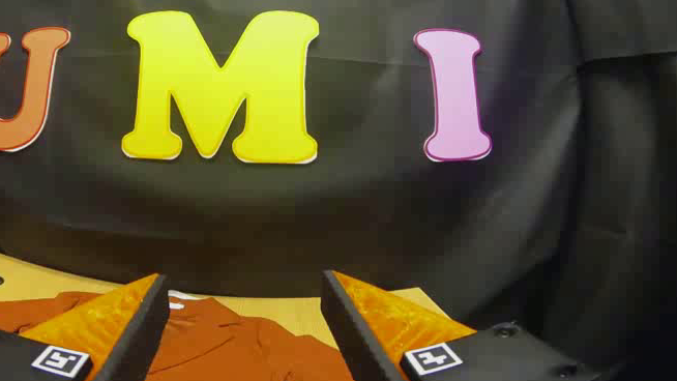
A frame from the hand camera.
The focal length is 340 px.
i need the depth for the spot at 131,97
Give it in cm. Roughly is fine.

51 centimetres.

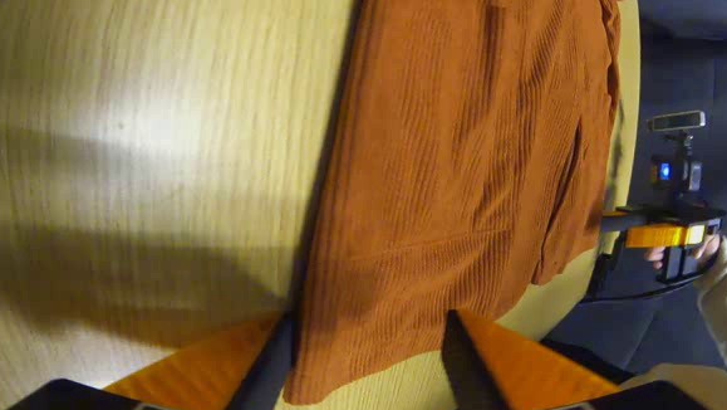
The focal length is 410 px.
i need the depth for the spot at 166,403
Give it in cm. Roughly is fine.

8 centimetres.

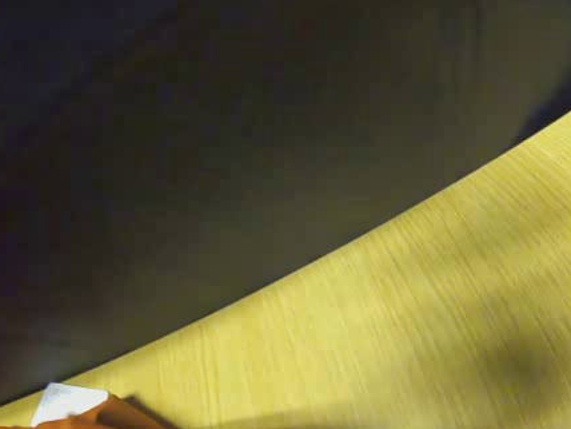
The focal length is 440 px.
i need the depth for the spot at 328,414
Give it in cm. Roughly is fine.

14 centimetres.

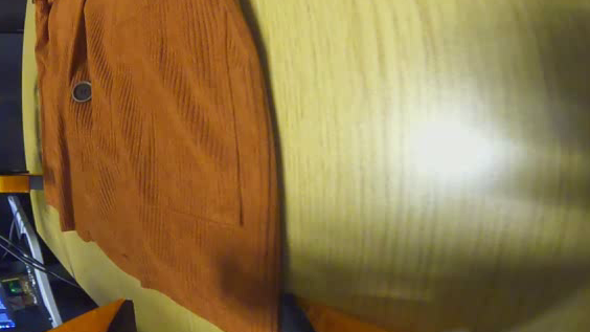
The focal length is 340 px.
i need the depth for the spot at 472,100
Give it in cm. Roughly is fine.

9 centimetres.

